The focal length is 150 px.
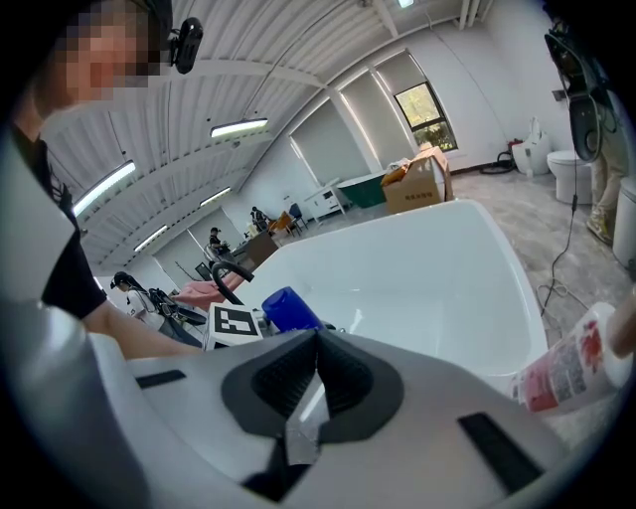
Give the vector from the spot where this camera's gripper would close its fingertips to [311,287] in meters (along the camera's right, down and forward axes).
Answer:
(-0.084, 0.265, 1.353)

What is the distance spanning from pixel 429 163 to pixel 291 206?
3557mm

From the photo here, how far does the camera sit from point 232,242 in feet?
17.100

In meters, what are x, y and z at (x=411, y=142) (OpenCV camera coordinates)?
(1.813, -2.254, 2.284)

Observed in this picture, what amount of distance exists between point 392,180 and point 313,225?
103.36 inches

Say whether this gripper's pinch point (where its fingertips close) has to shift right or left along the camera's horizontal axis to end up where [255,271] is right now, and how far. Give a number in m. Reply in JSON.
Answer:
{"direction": "left", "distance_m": 0.565}

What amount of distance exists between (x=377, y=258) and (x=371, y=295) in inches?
12.24

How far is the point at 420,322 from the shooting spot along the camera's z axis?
2.283ft

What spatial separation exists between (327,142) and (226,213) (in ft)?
14.880

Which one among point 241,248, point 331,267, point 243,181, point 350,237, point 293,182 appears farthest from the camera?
point 243,181

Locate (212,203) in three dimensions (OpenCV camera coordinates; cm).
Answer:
(-416.1, -201.4, 482.9)

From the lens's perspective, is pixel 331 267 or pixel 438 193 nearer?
pixel 331 267

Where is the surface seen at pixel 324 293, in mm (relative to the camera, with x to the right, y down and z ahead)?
(33, 344, 1328)

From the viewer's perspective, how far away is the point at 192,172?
2.626 m

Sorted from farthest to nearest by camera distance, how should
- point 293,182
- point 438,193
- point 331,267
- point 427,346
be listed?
point 293,182, point 438,193, point 331,267, point 427,346

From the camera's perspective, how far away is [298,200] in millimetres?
4535

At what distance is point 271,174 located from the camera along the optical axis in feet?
14.295

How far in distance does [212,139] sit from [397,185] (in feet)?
11.408

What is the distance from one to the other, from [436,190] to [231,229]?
617.7cm

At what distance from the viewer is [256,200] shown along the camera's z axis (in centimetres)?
547.4

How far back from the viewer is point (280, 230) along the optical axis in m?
4.849

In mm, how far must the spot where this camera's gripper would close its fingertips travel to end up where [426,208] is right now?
764

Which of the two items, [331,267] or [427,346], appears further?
[331,267]

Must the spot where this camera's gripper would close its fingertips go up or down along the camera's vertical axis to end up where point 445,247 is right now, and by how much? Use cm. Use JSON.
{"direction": "up", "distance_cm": 9.6}

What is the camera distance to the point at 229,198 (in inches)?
199.44

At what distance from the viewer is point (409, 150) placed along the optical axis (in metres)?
2.415

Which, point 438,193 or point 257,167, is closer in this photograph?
point 438,193
